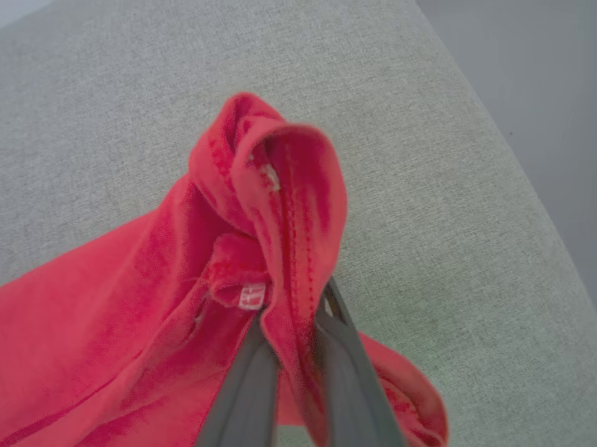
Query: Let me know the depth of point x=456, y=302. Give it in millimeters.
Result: 170 mm
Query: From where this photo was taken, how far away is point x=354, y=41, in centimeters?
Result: 21.1 cm
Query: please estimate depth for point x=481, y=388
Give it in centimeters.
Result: 15.5 cm
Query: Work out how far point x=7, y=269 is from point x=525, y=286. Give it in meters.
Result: 0.298 m
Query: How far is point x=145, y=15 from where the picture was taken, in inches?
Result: 9.4 in
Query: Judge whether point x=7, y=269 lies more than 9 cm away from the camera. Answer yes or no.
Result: yes
